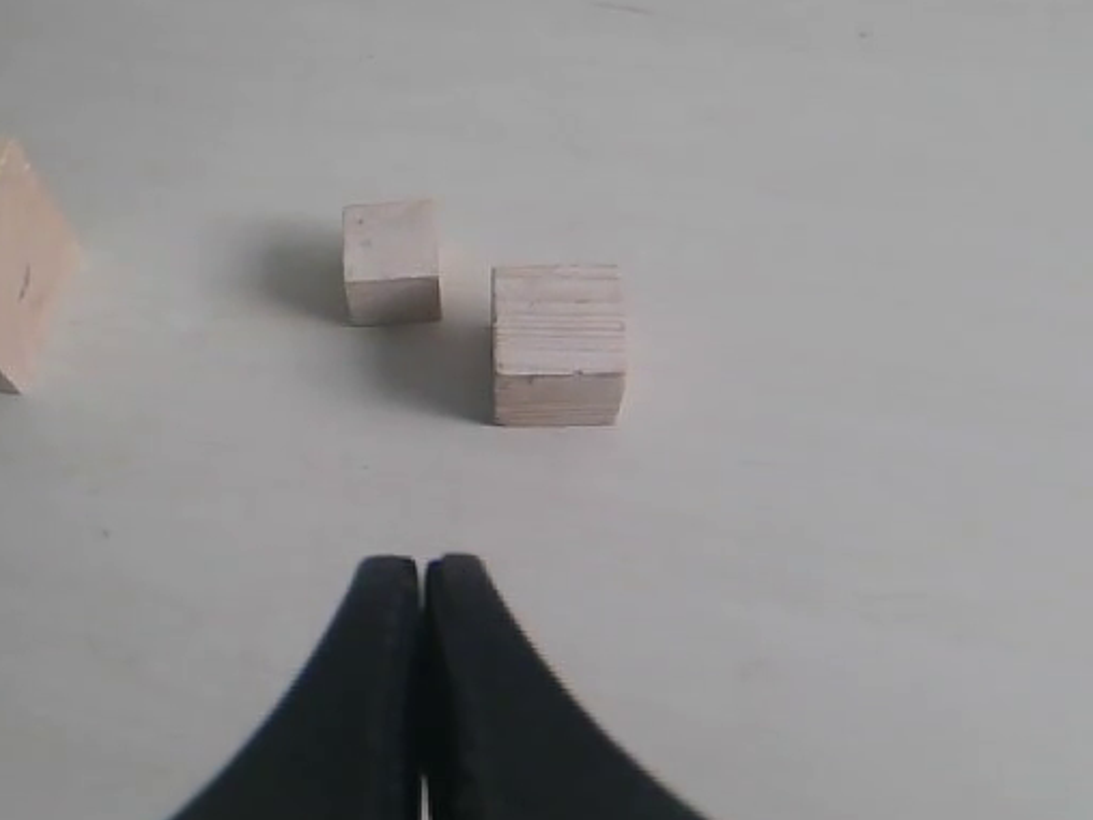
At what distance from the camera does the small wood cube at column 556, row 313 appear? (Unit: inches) 16.1 in
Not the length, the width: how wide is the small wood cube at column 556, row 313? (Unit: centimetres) 4.9 cm
